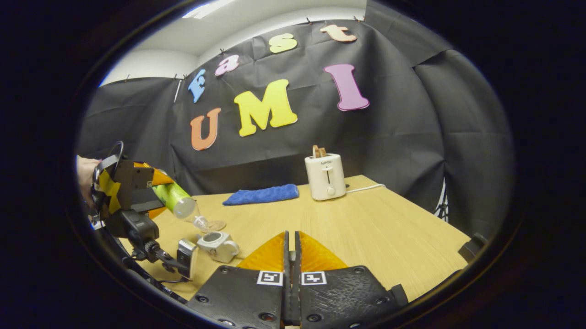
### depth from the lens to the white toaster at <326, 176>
About 0.473 m from the camera.

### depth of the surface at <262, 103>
About 0.748 m from the camera.

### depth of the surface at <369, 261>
About 0.161 m from the camera.

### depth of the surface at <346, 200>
About 0.448 m from the camera.

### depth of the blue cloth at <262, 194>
About 0.653 m from the camera.

